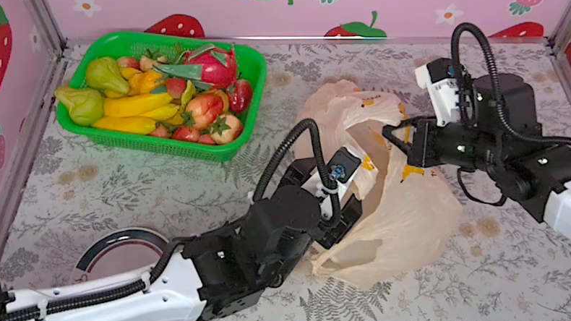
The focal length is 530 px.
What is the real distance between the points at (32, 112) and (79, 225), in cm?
34.7
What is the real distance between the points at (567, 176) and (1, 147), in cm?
98.7
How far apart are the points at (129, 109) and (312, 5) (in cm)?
47.1
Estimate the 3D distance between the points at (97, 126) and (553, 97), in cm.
95.2
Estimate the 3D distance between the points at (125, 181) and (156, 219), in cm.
10.7
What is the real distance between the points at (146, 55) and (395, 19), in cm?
57.5
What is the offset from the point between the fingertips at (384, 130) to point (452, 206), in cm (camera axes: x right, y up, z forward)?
11.3, -12.2, 2.9
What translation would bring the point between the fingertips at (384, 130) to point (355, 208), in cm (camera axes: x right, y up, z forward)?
-6.2, -9.0, -12.9
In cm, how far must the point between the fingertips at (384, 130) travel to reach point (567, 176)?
28.2
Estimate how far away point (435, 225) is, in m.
0.820
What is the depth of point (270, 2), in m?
1.187
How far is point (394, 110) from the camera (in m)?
0.764
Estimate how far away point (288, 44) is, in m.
1.238
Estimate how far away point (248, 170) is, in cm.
102.3
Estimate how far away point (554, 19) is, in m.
1.229
